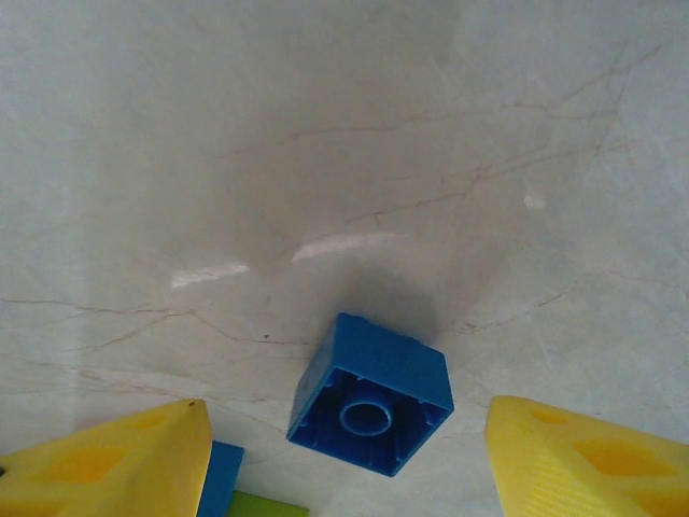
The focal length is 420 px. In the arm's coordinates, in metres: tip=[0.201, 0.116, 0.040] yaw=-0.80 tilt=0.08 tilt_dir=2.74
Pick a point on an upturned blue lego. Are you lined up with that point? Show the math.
Upturned blue lego: at (371, 393)
Where the gripper would land: (349, 383)
Offset right in the image ≈ 0.006 m
Offset up in the image ≈ -0.003 m
Image right, in the arm's axes = (cos(yaw), sin(yaw)) = (cos(-0.80), sin(-0.80)) = (0.697, -0.717)
Image up, in the arm's axes = (-sin(yaw), cos(yaw)) = (0.717, 0.697)
Move = offset right × image right + offset up × image up = 0.006 × (0.697, -0.717) + (-0.003) × (0.717, 0.697) = (0.002, -0.006) m
Target = tip + move = (0.201, 0.116) + (0.002, -0.006) = (0.203, 0.110) m
Distance to move = √(0.002² + (-0.006)²) = 0.006 m
Lined up (within 0.02 m)? 0.006 < 0.02, so yes
